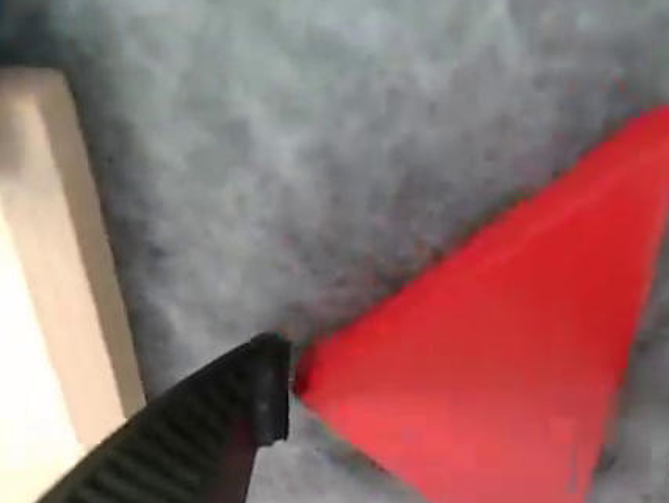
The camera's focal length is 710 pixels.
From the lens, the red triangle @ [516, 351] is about 4 inches away.
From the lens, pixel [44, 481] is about 6 inches away.
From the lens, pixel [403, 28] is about 3 inches away.
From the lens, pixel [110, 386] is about 5 inches away.
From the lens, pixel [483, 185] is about 4 inches away.
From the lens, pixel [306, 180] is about 4 inches away.
